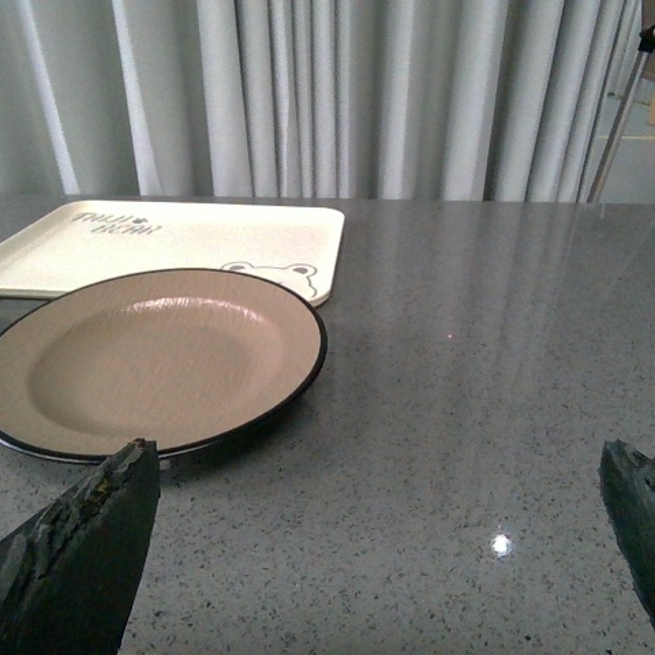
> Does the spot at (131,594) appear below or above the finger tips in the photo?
below
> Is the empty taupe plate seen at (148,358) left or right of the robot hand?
left
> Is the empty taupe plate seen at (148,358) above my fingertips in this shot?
yes
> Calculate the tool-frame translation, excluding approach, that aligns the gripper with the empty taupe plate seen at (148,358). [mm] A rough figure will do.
135 left; 140 down
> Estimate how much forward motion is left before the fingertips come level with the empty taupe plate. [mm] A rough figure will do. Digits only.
253
